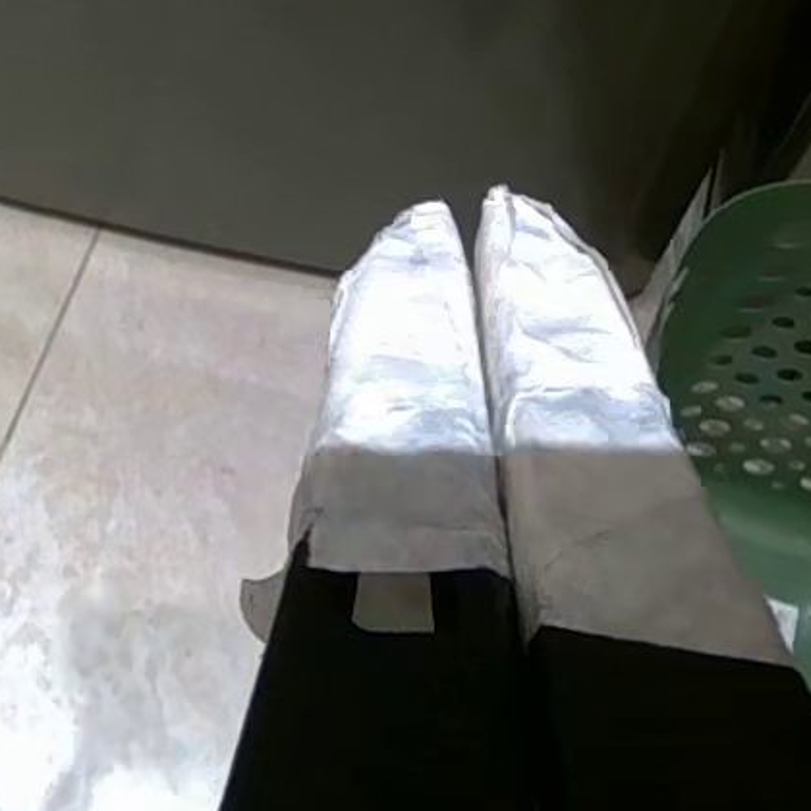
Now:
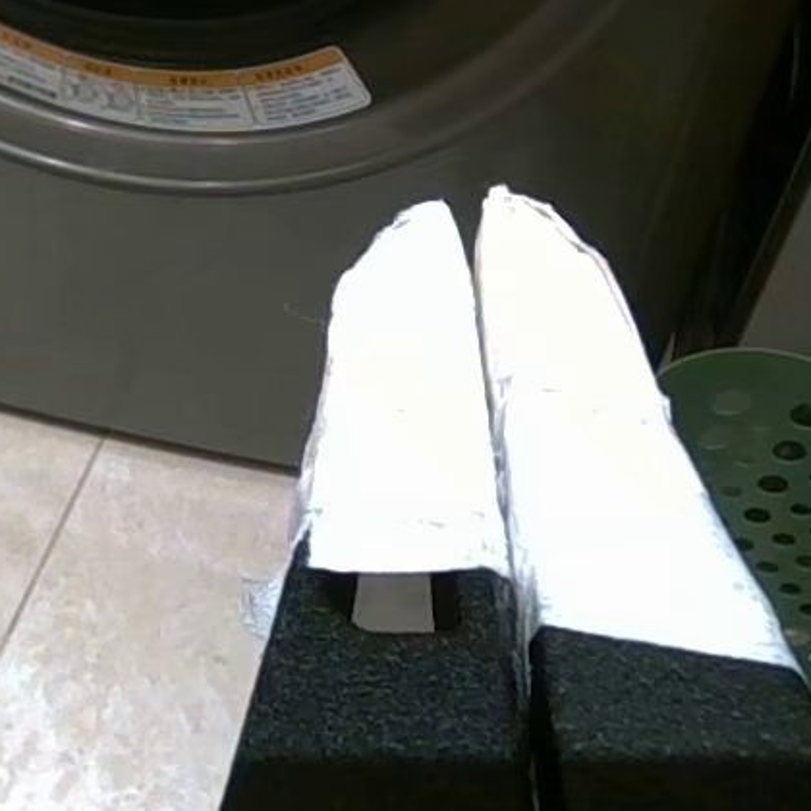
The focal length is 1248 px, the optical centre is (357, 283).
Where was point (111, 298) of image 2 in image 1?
[98, 91]
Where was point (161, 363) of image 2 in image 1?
[157, 160]
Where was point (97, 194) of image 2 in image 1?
out of view
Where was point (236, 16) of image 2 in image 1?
out of view
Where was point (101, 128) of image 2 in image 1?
out of view
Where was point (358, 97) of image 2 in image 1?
out of view
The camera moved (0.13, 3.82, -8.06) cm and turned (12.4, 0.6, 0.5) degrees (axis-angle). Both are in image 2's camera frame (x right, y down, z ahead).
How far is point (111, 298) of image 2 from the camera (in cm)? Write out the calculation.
Same point in image 1: (98, 91)
Lens distortion: small
Corrected for the turn = (98, 91) rotated by (-12.4, -0.6, -0.5) degrees = (86, 365)
Shift in y = 365 - 298 = 67 px
Pixels from centre = 365 - 283 = 82 px
Depth = (focal length × move down - pixels from centre × move ahead) / shift = (1248 × 3.82 - 82 × (-8.06)) / 67 = (4767.36 - (-660.92)) / 67 = 5428.28 / 67 = 81.0 cm
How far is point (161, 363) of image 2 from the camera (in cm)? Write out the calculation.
Same point in image 1: (157, 160)
Lens distortion: small
Corrected for the turn = (157, 160) rotated by (-12.4, -0.6, -0.5) degrees = (143, 433)
Shift in y = 433 - 363 = 70 px
Pixels from centre = 433 - 283 = 150 px
Depth = (focal length × move down - pixels from centre × move ahead) / shift = (1248 × 3.82 - 150 × (-8.06)) / 70 = (4767.36 - (-1209)) / 70 = 5976.36 / 70 = 85.4 cm
